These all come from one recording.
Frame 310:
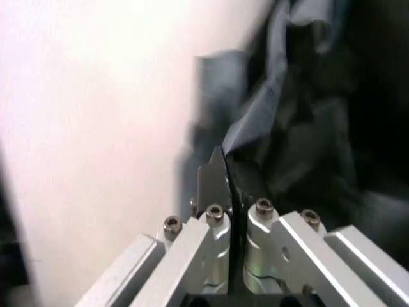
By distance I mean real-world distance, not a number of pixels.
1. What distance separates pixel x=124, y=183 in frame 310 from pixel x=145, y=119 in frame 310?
about 116mm
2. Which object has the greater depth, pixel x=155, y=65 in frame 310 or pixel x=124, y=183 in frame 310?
pixel x=124, y=183 in frame 310
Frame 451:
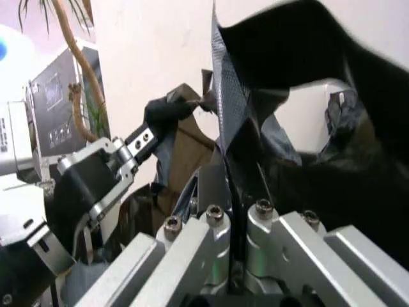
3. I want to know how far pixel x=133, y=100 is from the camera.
about 683mm
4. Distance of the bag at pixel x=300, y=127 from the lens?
about 476mm
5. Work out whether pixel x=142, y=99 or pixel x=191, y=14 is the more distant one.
pixel x=142, y=99
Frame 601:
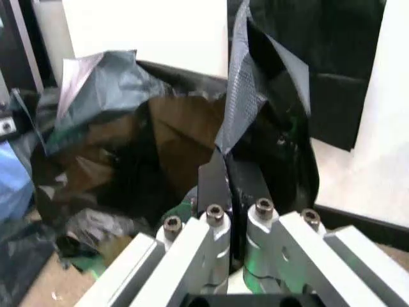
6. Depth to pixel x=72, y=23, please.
about 671mm
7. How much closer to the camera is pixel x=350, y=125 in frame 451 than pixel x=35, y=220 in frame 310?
132mm
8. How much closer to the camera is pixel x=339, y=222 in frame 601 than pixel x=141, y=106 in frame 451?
104mm
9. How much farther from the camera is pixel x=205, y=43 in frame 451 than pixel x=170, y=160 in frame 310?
165mm
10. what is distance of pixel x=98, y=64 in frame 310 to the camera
about 397mm
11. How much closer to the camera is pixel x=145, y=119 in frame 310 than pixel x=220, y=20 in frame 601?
137mm
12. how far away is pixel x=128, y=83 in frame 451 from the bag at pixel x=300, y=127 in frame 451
about 526mm
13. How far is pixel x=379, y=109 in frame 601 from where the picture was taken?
about 466mm
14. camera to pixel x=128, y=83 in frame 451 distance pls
about 680mm
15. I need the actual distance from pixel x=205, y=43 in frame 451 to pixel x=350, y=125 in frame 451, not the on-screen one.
about 361mm
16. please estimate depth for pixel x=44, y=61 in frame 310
about 442mm
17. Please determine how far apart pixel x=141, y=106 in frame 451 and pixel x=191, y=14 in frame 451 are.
about 264mm
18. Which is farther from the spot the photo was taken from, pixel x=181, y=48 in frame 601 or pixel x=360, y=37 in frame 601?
pixel x=181, y=48 in frame 601
